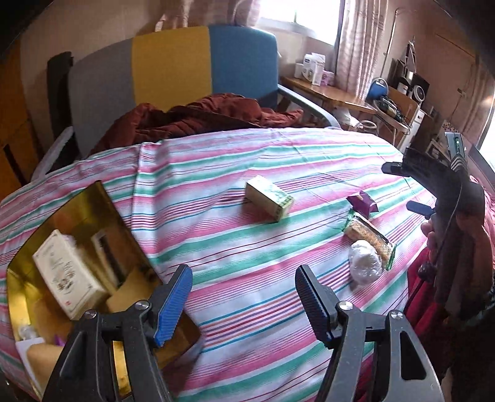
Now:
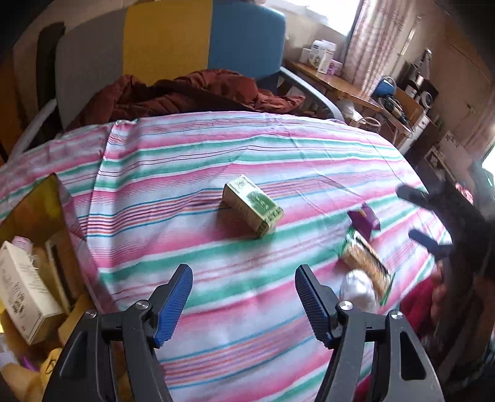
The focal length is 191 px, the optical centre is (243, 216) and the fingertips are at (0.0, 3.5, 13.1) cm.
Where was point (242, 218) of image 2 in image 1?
[262, 207]
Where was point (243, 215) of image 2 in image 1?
[263, 205]
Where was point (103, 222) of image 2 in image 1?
[146, 219]
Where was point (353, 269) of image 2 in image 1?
[356, 240]
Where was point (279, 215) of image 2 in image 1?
[291, 203]
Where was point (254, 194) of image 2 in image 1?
[270, 188]
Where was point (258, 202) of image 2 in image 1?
[274, 193]
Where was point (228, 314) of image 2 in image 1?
[259, 278]
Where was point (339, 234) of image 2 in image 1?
[342, 216]
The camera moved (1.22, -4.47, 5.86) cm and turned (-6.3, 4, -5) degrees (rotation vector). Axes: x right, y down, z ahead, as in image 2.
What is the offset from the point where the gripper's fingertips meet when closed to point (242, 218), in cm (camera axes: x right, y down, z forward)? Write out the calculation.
In image 1: (262, 207)
Lens distortion: small
With the camera's turn undone = (262, 207) rotated by (6.3, -4, 5) degrees = (250, 187)
Parallax in y = 187 − 218 = -31 px
Pixels from centre = 187 − 216 = -29 px
Depth = (focal length × move down − pixels from centre × move ahead) ÷ parallax = (191 × (-4.47) − (-29) × 5.86) ÷ (-31) = (-853.77 − (-169.94)) ÷ (-31) = -683.83 ÷ (-31) = 22.1 cm
Right of the camera = (x − centre x) × depth ÷ focal length = (242 − 243) × 22.1 ÷ 191 = -0.1 cm
Down from the camera = (y − centre y) × depth ÷ focal length = (218 − 216) × 22.1 ÷ 191 = 0.2 cm
Offset = (right, down, depth) − fingertips = (-0.1, 0.2, 22.1) − (0.0, 3.5, 13.1) = (-0.1, -3.3, 9.0) cm
Between the fingers? no
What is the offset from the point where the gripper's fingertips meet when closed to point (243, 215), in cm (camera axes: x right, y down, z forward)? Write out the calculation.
In image 1: (263, 205)
Lens distortion: small
With the camera's turn undone = (263, 205) rotated by (6.3, -4, 5) degrees = (252, 185)
Parallax in y = 185 − 215 = -30 px
Pixels from centre = 185 − 216 = -31 px
Depth = (focal length × move down − pixels from centre × move ahead) ÷ parallax = (191 × (-4.47) − (-31) × 5.86) ÷ (-30) = (-853.77 − (-181.66)) ÷ (-30) = -672.11 ÷ (-30) = 22.4 cm
Right of the camera = (x − centre x) × depth ÷ focal length = (243 − 243) × 22.4 ÷ 191 = 0.0 cm
Down from the camera = (y − centre y) × depth ÷ focal length = (215 − 216) × 22.4 ÷ 191 = -0.1 cm
Offset = (right, down, depth) − fingertips = (0.0, -0.1, 22.4) − (0.0, 3.5, 13.1) = (0.0, -3.6, 9.3) cm
Between the fingers? no
